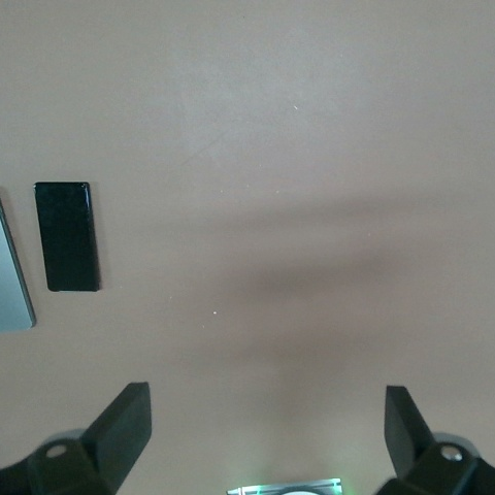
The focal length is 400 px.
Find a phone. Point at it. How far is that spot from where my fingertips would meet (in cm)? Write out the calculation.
Where the fingertips would meet: pixel (272, 394), depth ≈ 16.4 cm
Phone: pixel (65, 217), depth ≈ 55.5 cm
Forward = object depth - fingertip depth = 55.5 - 16.4 = 39.1 cm
Right of the fingertips ≈ -31.6 cm
Down from the fingertips ≈ -10.5 cm
Straight-line distance = √(forward² + right² + down²) = √(39.1² + (-31.6)² + (-10.5)²) = 51.4 cm
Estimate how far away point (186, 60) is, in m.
0.513
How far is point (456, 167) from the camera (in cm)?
55.5
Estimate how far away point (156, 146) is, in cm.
53.9
